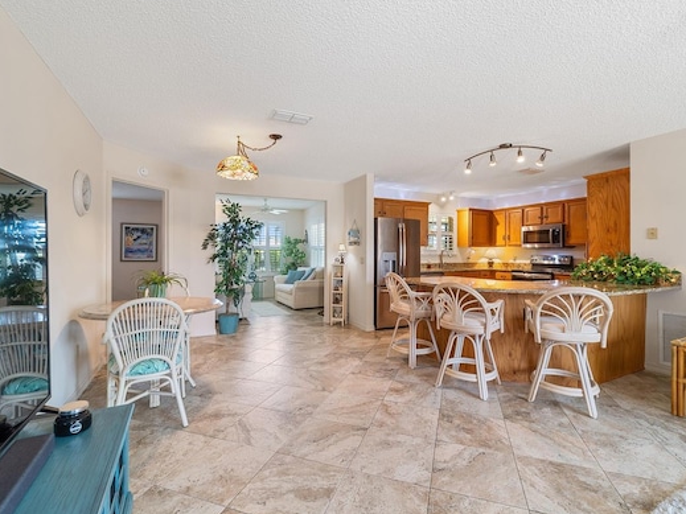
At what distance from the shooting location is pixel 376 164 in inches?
191

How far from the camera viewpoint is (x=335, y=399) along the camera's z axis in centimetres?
296

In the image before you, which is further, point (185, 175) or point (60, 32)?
point (185, 175)

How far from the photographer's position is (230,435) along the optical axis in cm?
240

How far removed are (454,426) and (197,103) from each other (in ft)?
10.6

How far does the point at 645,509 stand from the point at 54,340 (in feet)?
12.3

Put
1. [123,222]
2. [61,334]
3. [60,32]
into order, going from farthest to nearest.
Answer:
[123,222] → [61,334] → [60,32]

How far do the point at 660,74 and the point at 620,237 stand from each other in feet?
8.45

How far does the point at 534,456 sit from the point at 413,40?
8.54ft

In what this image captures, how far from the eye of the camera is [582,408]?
108 inches

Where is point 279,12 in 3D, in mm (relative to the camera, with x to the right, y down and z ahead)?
(-327, -1264, 1759)

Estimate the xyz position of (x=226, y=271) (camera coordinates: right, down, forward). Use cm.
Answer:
(-183, 22, 547)

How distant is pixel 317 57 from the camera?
2.16 metres

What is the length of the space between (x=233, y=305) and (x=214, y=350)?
60.8 inches

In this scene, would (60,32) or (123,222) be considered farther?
(123,222)

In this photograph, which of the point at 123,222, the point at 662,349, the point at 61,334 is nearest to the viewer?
the point at 61,334

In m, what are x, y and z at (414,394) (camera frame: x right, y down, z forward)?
(0.63, 1.21, 3.04)

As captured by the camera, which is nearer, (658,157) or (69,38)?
(69,38)

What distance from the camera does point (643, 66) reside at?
223 cm

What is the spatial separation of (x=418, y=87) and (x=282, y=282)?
6.92 m

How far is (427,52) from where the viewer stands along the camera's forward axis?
6.82ft

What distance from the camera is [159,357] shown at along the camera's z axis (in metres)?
2.50

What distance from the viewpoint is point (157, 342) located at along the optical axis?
2.54 meters
